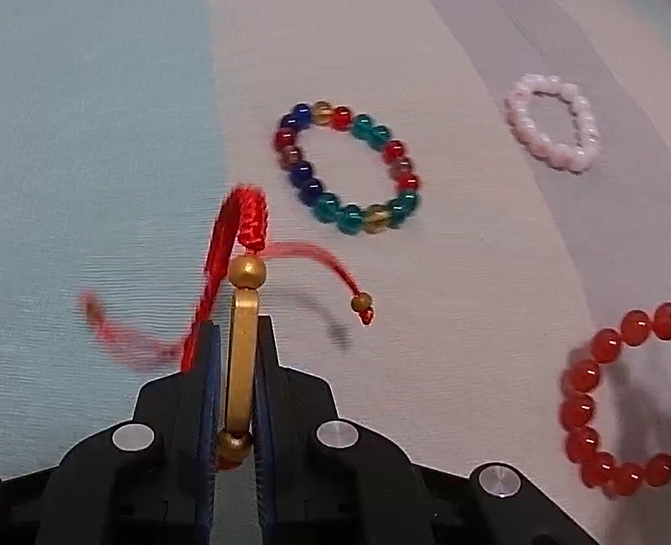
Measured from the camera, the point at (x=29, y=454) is 0.129 m away.
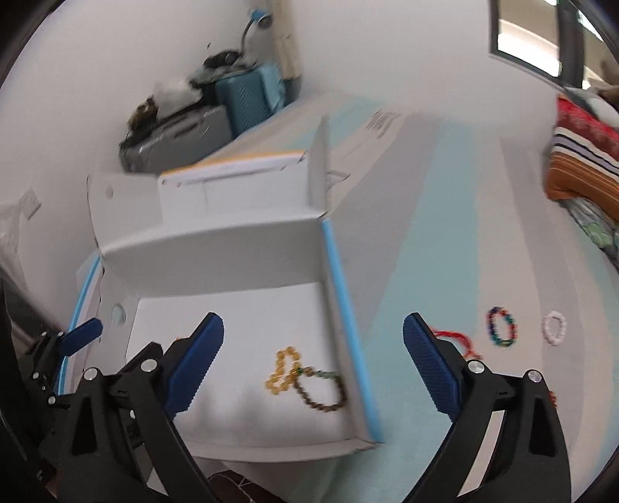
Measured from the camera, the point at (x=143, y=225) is 0.373 m away.
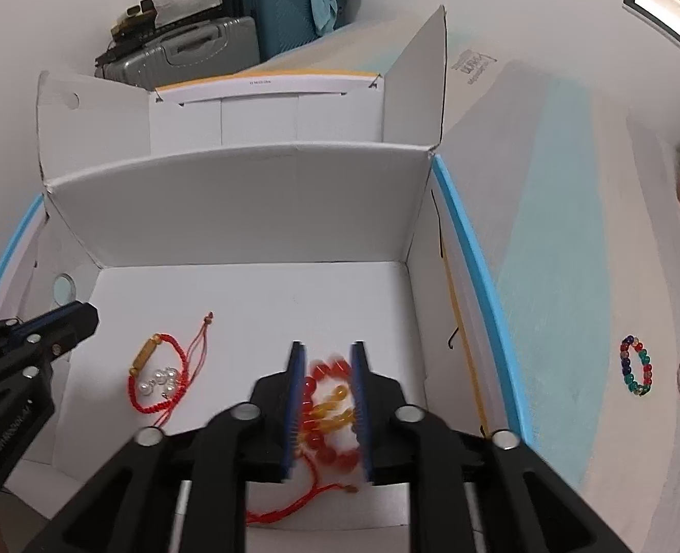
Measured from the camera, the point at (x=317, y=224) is 0.248 m away.
